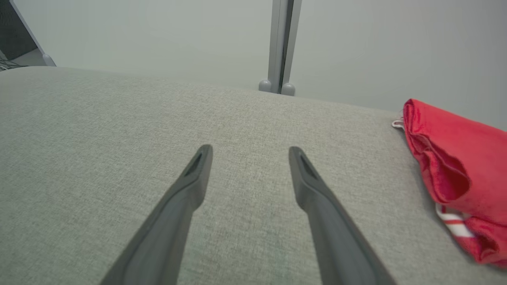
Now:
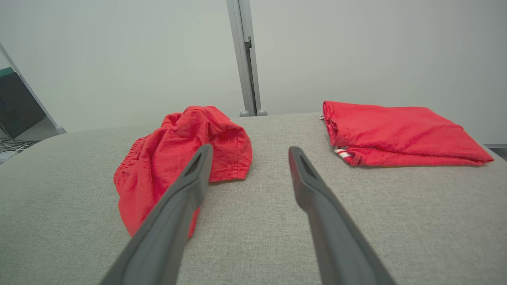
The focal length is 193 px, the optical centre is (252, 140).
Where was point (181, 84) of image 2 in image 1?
[191, 29]
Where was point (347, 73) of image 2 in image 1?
[422, 58]
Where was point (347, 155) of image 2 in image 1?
[466, 231]
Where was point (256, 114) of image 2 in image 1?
[280, 88]
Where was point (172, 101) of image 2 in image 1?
[176, 49]
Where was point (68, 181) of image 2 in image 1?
out of view
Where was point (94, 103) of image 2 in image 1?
[84, 35]
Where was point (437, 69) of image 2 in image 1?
out of view
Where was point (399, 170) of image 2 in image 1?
out of view
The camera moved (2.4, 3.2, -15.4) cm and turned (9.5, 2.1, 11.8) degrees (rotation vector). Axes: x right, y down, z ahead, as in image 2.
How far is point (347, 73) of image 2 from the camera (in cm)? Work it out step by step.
Match in image 1: (422, 58)
Lens distortion: too large to triangulate
Estimated depth ≈ 61.8 cm
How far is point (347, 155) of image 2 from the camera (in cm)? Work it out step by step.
Match in image 1: (466, 231)
Lens distortion: too large to triangulate
Estimated depth ≈ 27.9 cm
